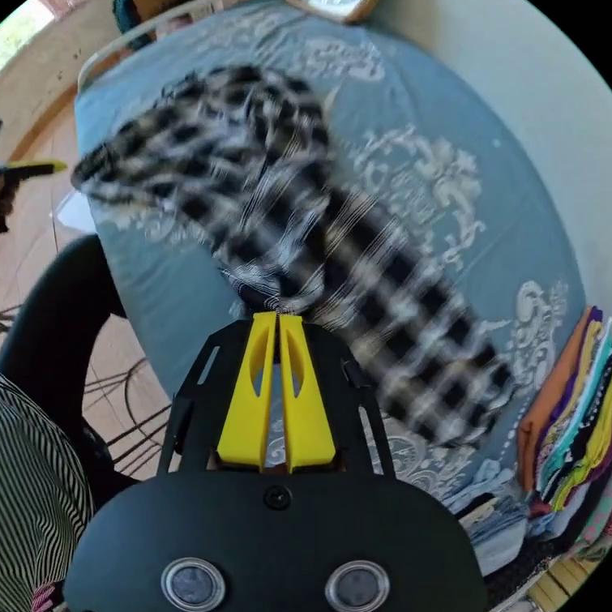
Please tell me the depth of the spot at pixel (449, 350) as seen from the camera.

roughly 14.2 inches

Please tell me the depth of the spot at pixel (303, 173) as seen from the camera.

roughly 12.7 inches

Please tell me the depth of the spot at pixel (136, 189) as seen from the camera.

roughly 12.7 inches

Please tell me the depth of the spot at pixel (377, 134) as seen from the camera.

roughly 14.5 inches

